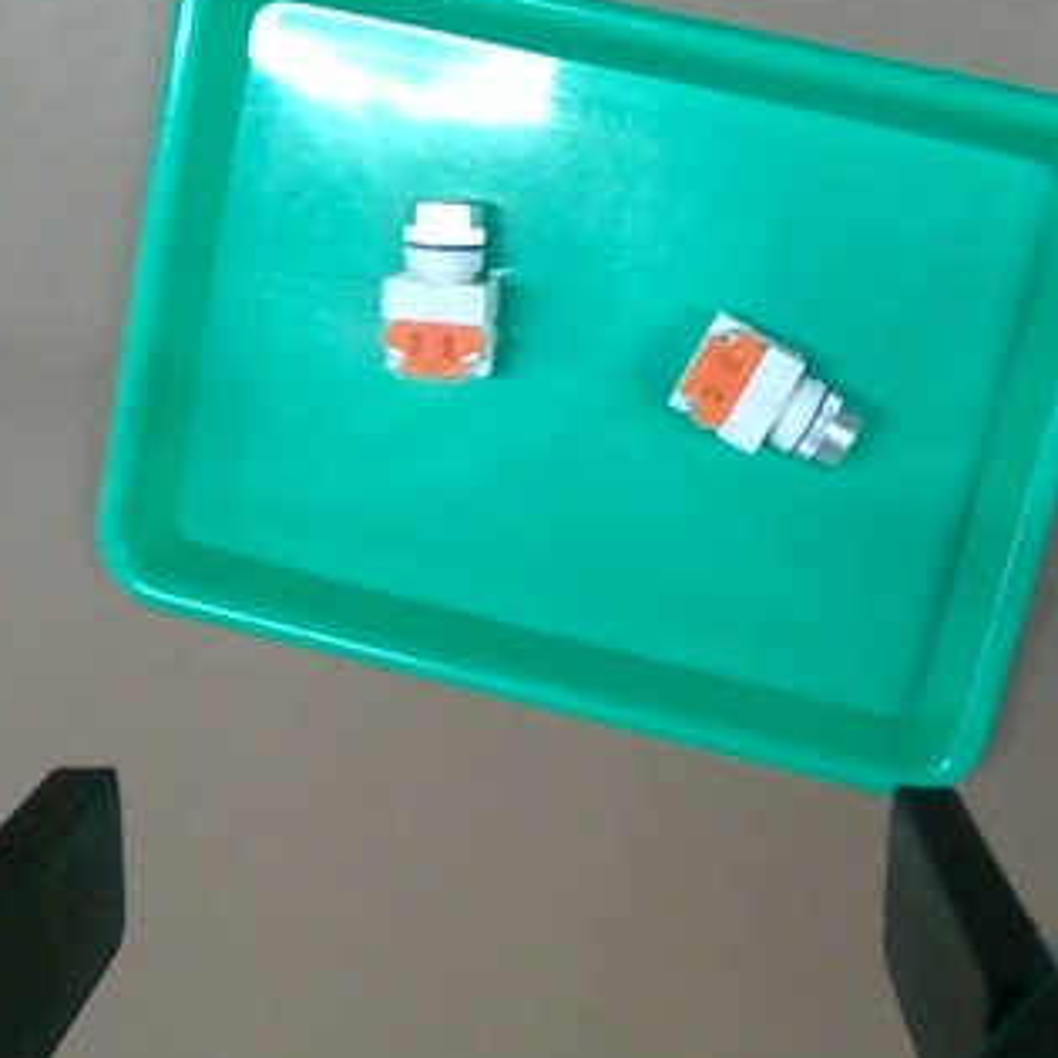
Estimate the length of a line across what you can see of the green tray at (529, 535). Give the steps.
Real span ≈ 25.0 cm
Edges: (531, 700), (678, 17)
Apparent span = √((678 - 531)² + (700 - 17)²) = 699 px
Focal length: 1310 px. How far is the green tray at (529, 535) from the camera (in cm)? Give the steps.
Depth = focal length × real span / apparent span = 1310 × 25.0 / 699 = 46.9 cm
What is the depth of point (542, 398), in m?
0.487
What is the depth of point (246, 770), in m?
0.524
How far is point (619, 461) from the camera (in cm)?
48.8
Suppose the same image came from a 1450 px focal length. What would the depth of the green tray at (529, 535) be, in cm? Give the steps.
Depth = focal length × real span / apparent span = 1450 × 25.0 / 699 = 51.9 cm
